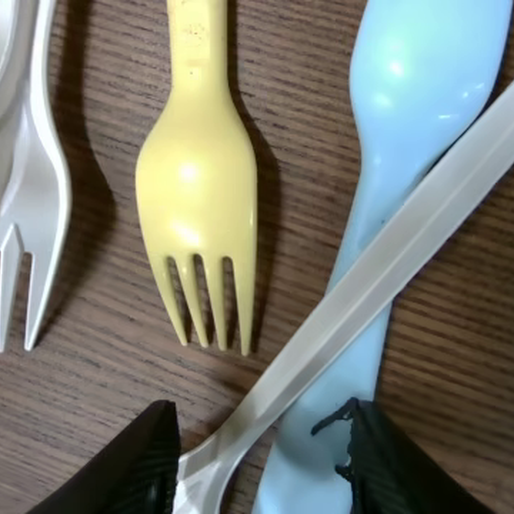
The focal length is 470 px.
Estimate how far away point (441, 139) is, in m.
0.088
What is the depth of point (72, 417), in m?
0.122
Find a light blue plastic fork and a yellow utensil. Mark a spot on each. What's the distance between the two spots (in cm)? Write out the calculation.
Light blue plastic fork: pixel (430, 42), depth ≈ 8.2 cm
Yellow utensil: pixel (196, 162), depth ≈ 9.3 cm
Offset across the image ≈ 4.7 cm
Depth offset = 9.3 − 8.2 = 1.1 cm
Distance = √(offset across the image² + depth offset²) = √(4.7² + 1.1²) = 4.8 cm
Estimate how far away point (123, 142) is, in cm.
10.8
